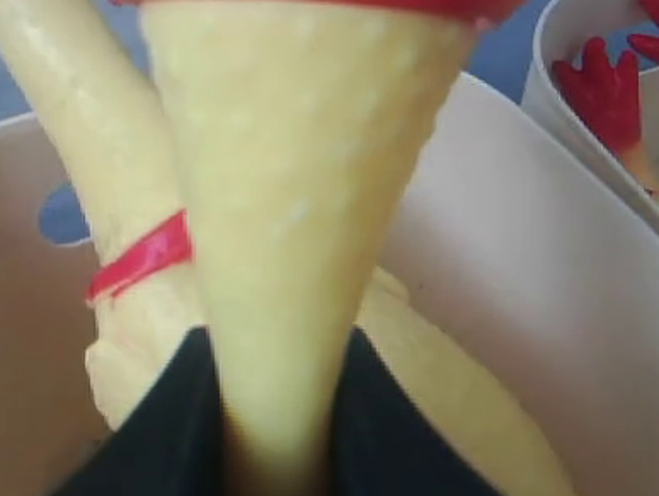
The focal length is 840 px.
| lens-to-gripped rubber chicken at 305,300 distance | 93 mm |
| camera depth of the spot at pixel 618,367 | 220 mm |
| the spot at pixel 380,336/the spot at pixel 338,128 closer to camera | the spot at pixel 338,128 |
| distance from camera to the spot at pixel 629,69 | 294 mm |
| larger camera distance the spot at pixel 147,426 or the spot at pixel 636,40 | the spot at pixel 636,40 |
